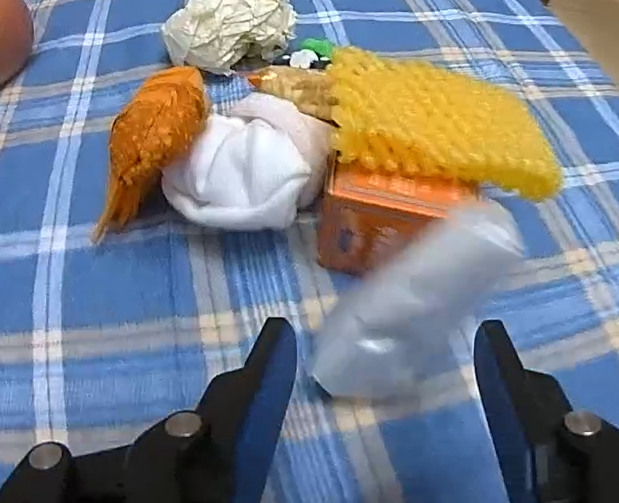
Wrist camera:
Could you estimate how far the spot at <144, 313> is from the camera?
17.2cm.
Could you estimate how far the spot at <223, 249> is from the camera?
18.9cm.
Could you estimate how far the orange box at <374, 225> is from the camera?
15.6cm.
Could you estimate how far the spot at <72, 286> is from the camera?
17.5cm.
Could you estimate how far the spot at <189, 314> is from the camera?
17.2cm.
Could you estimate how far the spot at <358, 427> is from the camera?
15.3cm.
